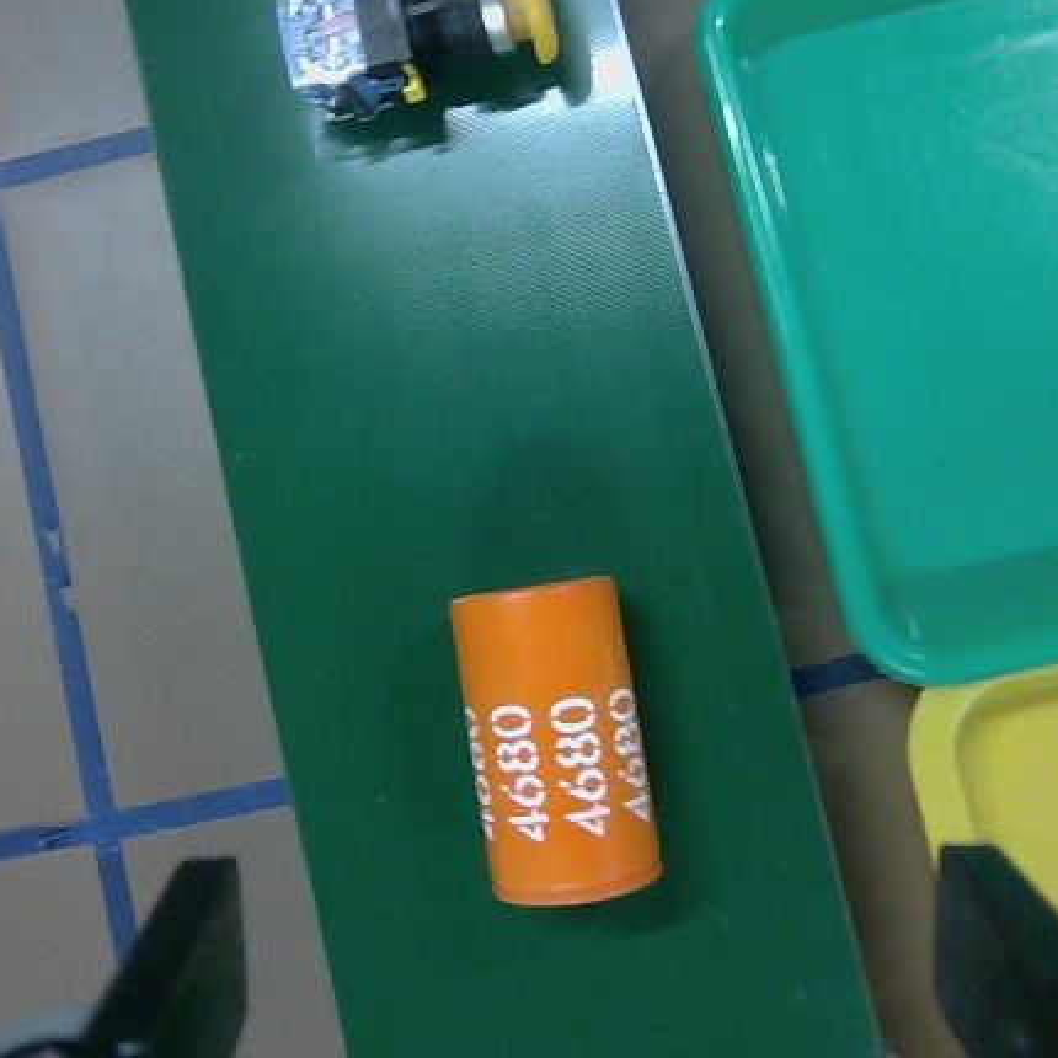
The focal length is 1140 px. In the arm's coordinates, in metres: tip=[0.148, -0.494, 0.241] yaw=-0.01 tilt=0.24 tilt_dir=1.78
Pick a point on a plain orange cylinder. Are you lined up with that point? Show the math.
Plain orange cylinder: pixel (544, 658)
Where the gripper would land: (576, 755)
Offset right in the image ≈ -0.007 m
Offset up in the image ≈ 0.026 m
Image right, in the arm's axes = (cos(yaw), sin(yaw)) = (cos(-0.01), sin(-0.01)) = (1.000, -0.010)
Image up, in the arm's axes = (-sin(yaw), cos(yaw)) = (0.010, 1.000)
Move = offset right * image right + offset up * image up = -0.007 * (1.000, -0.010) + 0.026 * (0.010, 1.000) = (-0.007, 0.026) m
Goal = tip + move = (0.148, -0.494) + (-0.007, 0.026) = (0.141, -0.468) m
Length of the move = sqrt((-0.007)^2 + 0.026^2) = 0.027 m
Lined up (within 0.02 m)? 0.027 >= 0.02, so no
